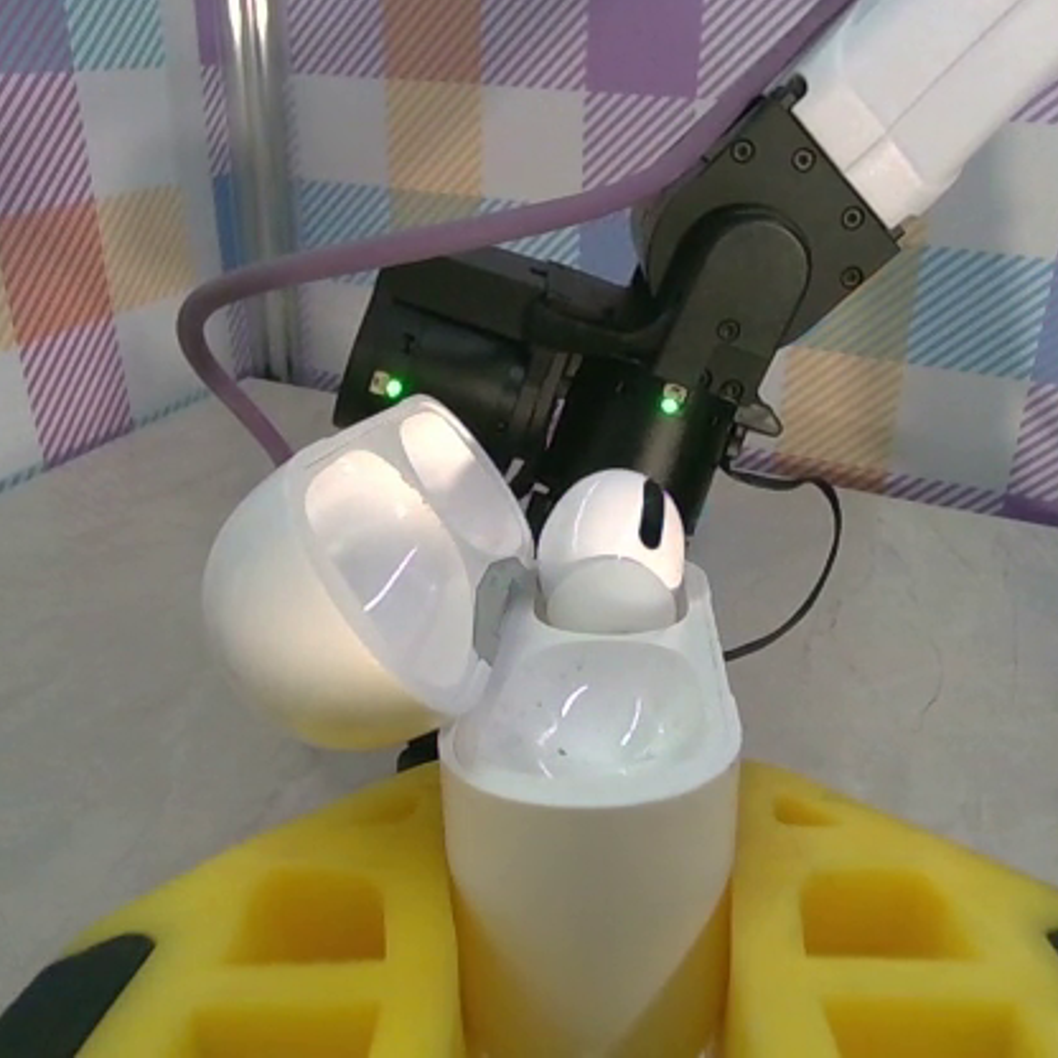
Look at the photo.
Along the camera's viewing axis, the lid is 62 millimeters out.
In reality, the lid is 20 millimeters wide.
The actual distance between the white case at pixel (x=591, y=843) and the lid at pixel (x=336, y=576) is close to 22 millimeters.
